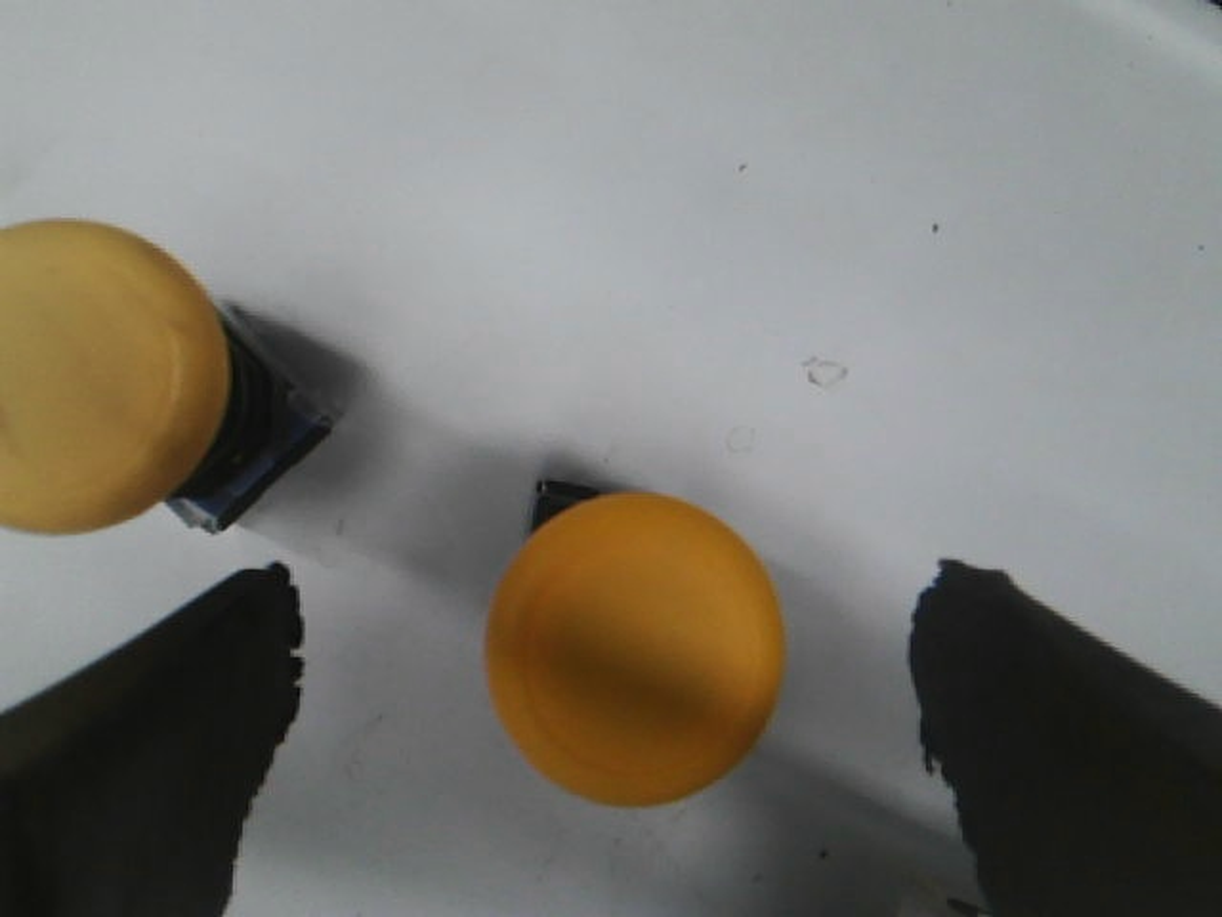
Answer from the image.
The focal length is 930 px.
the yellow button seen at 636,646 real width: 1.5 inches.
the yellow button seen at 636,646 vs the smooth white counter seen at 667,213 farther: The smooth white counter.
